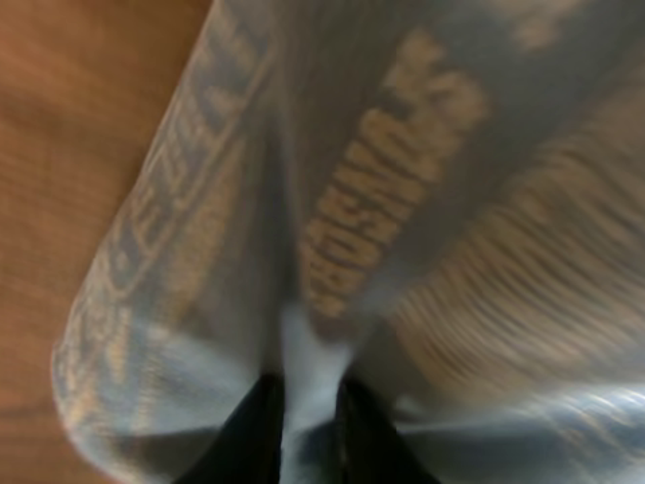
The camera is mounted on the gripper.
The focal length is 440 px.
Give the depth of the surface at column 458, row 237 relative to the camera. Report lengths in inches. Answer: about 4.0 inches
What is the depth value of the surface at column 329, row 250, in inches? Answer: about 4.0 inches
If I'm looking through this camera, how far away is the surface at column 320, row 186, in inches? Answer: about 3.8 inches
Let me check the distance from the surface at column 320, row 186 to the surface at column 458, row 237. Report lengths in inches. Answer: about 1.3 inches
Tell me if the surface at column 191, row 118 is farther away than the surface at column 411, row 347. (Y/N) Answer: N
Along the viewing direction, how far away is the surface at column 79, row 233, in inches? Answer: about 4.2 inches
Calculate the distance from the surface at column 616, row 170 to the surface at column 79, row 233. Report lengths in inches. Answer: about 4.9 inches
